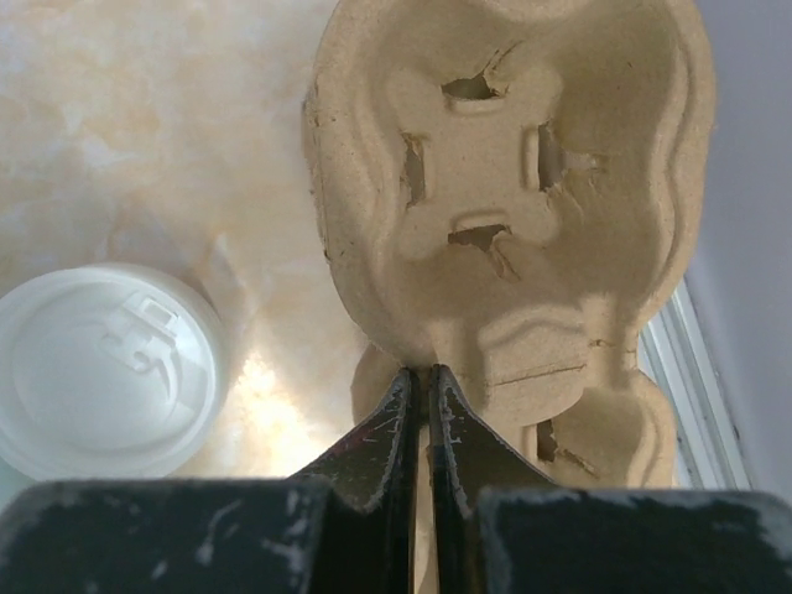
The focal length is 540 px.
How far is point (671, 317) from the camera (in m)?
0.352
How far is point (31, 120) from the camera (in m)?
0.229
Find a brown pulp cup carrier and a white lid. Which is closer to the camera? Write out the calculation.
Brown pulp cup carrier: pixel (510, 186), depth ≈ 16.6 cm
White lid: pixel (95, 369), depth ≈ 22.1 cm
Comparison: 16.6 < 22.1
Closer: brown pulp cup carrier
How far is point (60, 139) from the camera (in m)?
0.232
